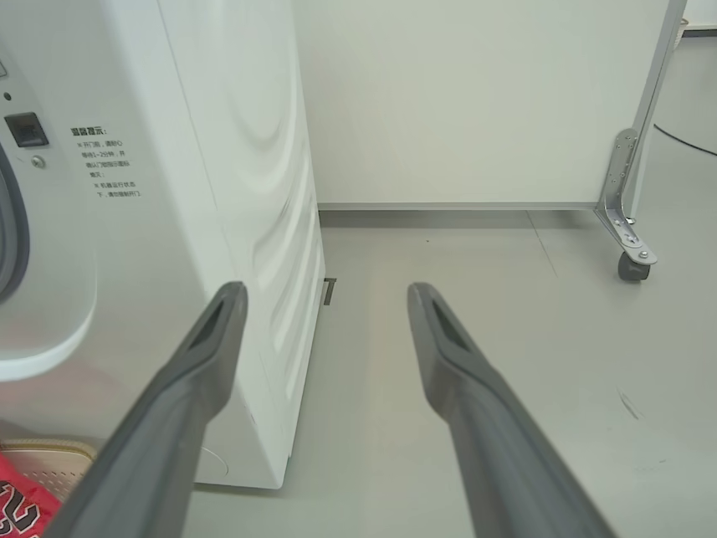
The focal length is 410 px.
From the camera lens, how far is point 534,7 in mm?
706

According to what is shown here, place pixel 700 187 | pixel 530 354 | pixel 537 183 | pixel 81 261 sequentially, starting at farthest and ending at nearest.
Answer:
pixel 700 187 > pixel 537 183 > pixel 530 354 > pixel 81 261

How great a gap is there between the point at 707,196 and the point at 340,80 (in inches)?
37.85

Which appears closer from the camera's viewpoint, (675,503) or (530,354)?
(675,503)

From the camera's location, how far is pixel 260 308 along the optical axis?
0.411 metres

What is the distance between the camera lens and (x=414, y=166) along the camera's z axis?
88.2 centimetres

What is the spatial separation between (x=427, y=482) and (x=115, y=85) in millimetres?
534

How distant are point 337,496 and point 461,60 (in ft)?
2.385

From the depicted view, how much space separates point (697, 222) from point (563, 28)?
0.584m

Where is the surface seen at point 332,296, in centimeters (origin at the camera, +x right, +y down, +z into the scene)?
(-5.5, 5.2, 83.2)

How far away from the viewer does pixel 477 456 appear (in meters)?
0.071

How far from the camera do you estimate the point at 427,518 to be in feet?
1.608

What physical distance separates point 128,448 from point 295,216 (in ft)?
1.802

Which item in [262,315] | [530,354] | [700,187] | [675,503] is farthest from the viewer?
[700,187]

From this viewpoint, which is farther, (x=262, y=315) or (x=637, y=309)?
(x=637, y=309)

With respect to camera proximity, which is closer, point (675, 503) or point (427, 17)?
point (675, 503)

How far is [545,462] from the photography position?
6.7cm

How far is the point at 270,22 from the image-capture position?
1.537ft

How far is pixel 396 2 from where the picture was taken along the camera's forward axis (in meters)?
0.704

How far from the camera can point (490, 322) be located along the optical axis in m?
0.765

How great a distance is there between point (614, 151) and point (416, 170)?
374mm

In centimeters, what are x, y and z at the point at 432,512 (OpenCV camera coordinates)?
(8.8, 29.3, 49.6)

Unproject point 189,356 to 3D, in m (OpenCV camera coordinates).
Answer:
(-0.035, 0.018, 0.082)
